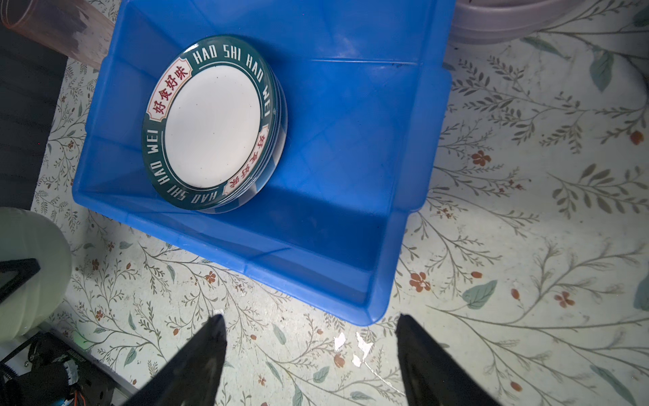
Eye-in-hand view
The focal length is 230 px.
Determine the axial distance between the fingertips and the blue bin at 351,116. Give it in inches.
8.2 inches
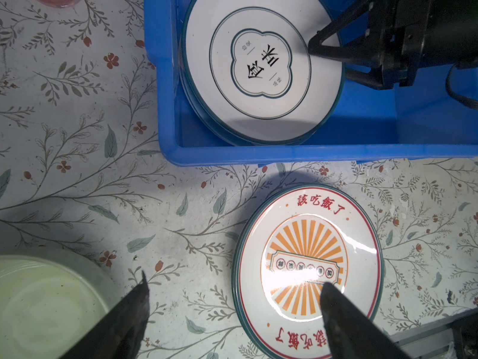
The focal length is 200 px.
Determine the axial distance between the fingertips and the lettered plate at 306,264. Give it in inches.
5.0 inches
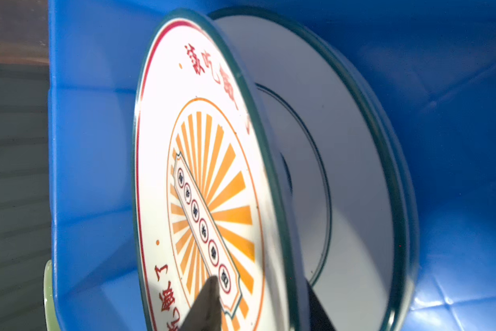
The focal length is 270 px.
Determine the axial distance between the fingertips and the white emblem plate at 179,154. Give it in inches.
3.1 inches
